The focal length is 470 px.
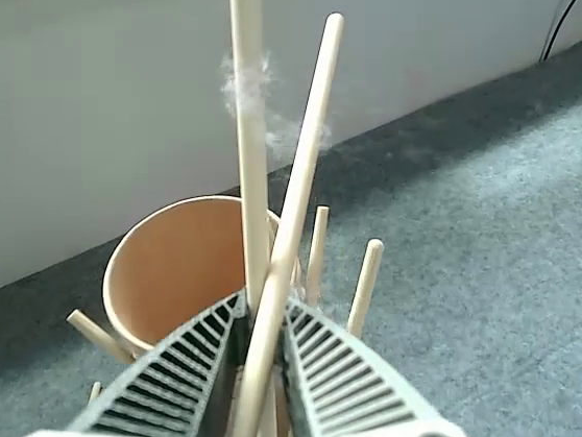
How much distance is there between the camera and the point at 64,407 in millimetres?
344

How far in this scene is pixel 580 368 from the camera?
0.33 meters

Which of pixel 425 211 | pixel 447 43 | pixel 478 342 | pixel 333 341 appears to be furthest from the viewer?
pixel 447 43

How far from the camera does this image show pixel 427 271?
1.319 feet

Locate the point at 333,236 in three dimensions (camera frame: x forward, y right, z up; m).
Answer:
(0.443, 0.040, -0.017)

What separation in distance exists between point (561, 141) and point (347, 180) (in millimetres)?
231

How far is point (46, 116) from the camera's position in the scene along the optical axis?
370 mm

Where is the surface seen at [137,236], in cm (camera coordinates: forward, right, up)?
(20.0, -6.6, -0.8)

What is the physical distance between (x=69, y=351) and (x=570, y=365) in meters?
0.38

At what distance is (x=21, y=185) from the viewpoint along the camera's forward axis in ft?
1.28

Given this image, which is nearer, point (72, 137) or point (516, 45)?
point (72, 137)

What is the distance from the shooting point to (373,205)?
467 mm

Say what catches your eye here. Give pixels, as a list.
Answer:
- pale wooden chopstick (297, 188)

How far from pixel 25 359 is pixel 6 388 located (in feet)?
0.08

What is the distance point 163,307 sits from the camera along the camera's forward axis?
0.22 metres

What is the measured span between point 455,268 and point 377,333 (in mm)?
94

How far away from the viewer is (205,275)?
233 millimetres

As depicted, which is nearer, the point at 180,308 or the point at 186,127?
the point at 180,308
